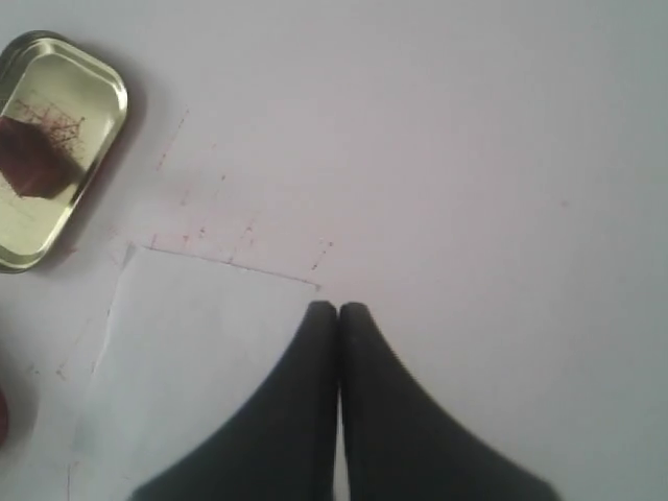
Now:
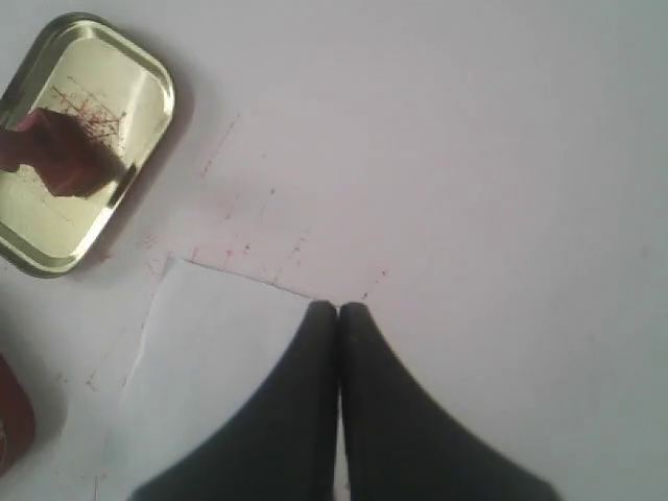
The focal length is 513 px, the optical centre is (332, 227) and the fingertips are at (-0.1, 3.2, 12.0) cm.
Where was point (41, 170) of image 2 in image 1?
[8, 174]
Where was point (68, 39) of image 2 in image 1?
[30, 56]
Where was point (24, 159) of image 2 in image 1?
out of view
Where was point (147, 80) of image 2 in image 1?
[103, 88]
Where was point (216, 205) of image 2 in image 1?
[172, 194]
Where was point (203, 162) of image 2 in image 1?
[157, 156]
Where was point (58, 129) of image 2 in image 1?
[23, 136]
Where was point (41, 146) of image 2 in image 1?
[5, 150]
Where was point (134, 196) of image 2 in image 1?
[94, 193]
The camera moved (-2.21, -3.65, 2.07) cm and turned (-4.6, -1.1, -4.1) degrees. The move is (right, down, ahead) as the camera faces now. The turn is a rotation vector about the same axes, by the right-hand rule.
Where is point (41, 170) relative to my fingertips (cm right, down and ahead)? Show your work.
Match in image 1: (8, 174)
Lens distortion: small
With the camera's turn undone = (8, 174) rotated by (4.6, 1.1, 4.1) degrees = (23, 110)
Disparity in y = 110 - 170 = -60 px
Pixels from centre = 110 - 227 = -117 px
Depth = (focal length * move down - pixels from centre * move ahead) / disparity = (513 * (-3.65) - (-117) * 2.07) / (-60) = (-1872.45 - (-242.19)) / (-60) = -1630.26 / (-60) = 27.2 cm
Right of the camera = (x - centre x) * depth / focal length = (41 - 332) * 27.2 / 513 = -15.4 cm
Down from the camera = (y - centre y) * depth / focal length = (170 - 227) * 27.2 / 513 = -3.0 cm
Offset = (right, down, depth) - fingertips = (-15.4, -3.0, 27.2) - (-0.1, 3.2, 12.0) = (-15.3, -6.2, 15.2) cm
If I closed now, would that point be between the fingertips? no
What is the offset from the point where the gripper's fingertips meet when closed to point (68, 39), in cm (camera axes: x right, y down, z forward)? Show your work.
Match in image 1: (30, 56)
Lens distortion: small
With the camera's turn undone = (30, 56) rotated by (4.6, 1.1, 4.1) degrees = (48, -10)
Disparity in y = -10 - 39 = -49 px
Pixels from centre = -10 - 227 = -237 px
Depth = (focal length * move down - pixels from centre * move ahead) / disparity = (513 * (-3.65) - (-237) * 2.07) / (-49) = (-1872.45 - (-490.59)) / (-49) = -1381.86 / (-49) = 28.2 cm
Right of the camera ~ -14.4 cm
Down from the camera ~ -10.2 cm
Offset = (right, down, depth) - fingertips = (-14.4, -10.2, 28.2) - (-0.1, 3.2, 12.0) = (-14.3, -13.4, 16.2) cm
If I closed now, would that point be between the fingertips? no
